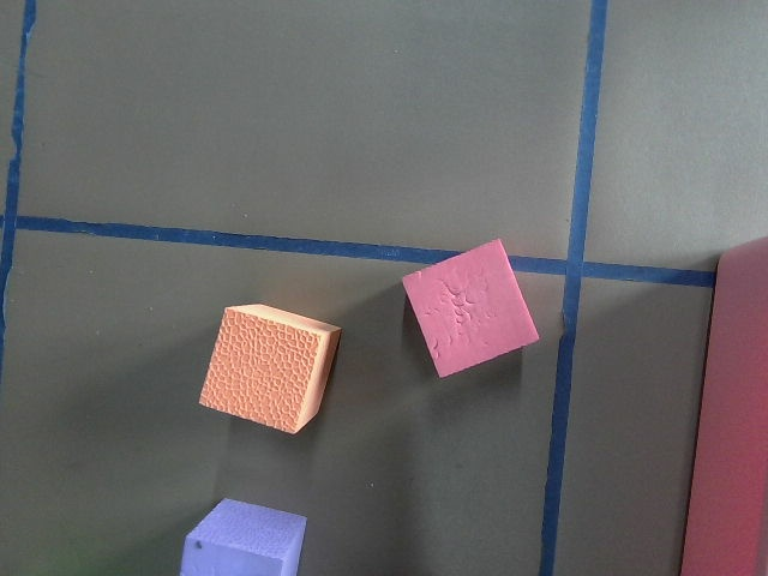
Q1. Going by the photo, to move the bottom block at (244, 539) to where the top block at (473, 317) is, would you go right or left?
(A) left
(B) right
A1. B

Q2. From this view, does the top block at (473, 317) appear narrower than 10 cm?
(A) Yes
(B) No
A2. A

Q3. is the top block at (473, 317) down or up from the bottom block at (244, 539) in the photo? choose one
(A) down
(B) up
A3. B

